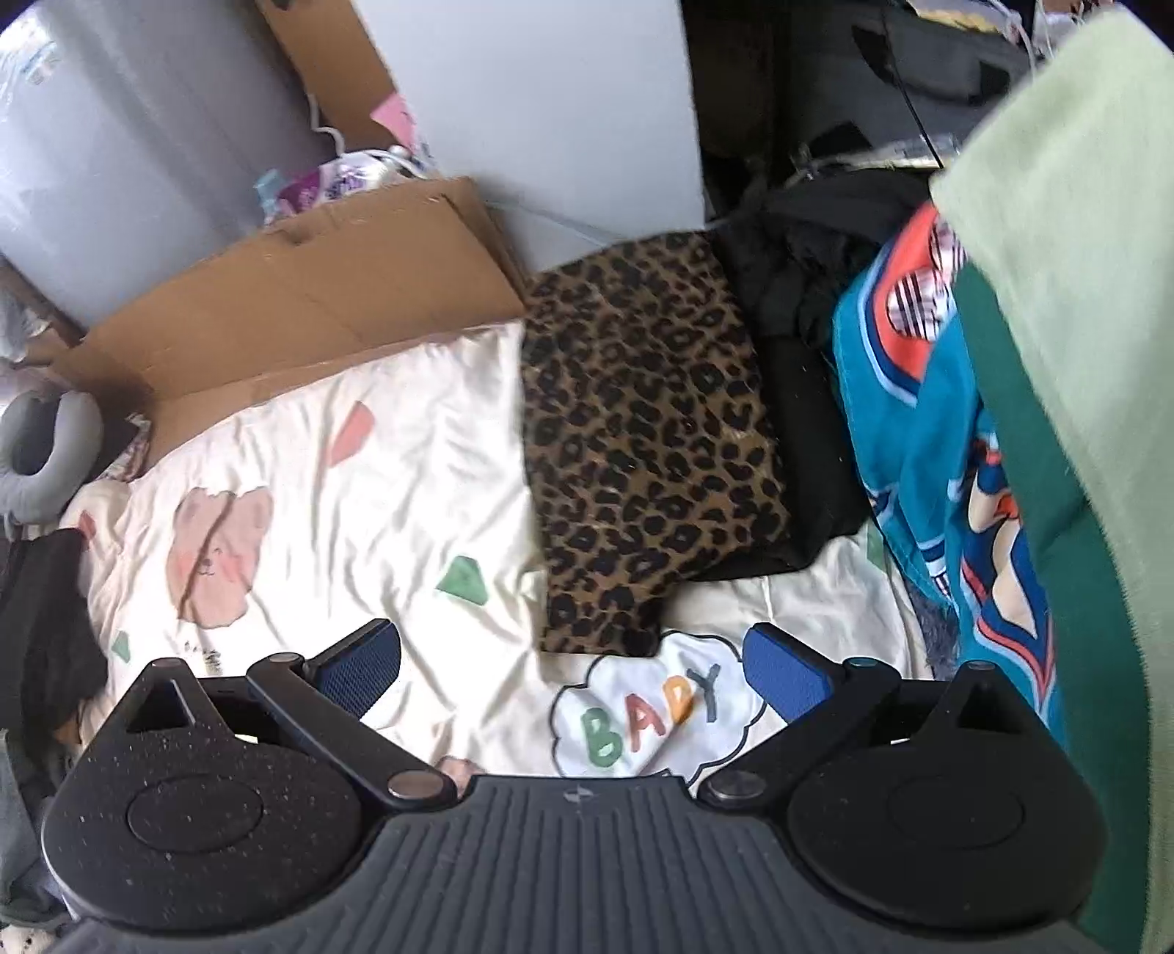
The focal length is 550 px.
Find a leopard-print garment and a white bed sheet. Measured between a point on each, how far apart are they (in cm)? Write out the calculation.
Leopard-print garment: at (650, 448), depth ≈ 43.2 cm
White bed sheet: at (344, 494), depth ≈ 54.3 cm
Offset across the image ≈ 31.0 cm
Depth offset = 54.3 - 43.2 = 11.1 cm
Total distance = √(offset across the image² + depth offset²) = √(31.0² + 11.1²) = 32.9 cm
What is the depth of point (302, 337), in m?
0.580
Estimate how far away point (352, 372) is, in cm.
61.3
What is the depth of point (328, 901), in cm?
3.6
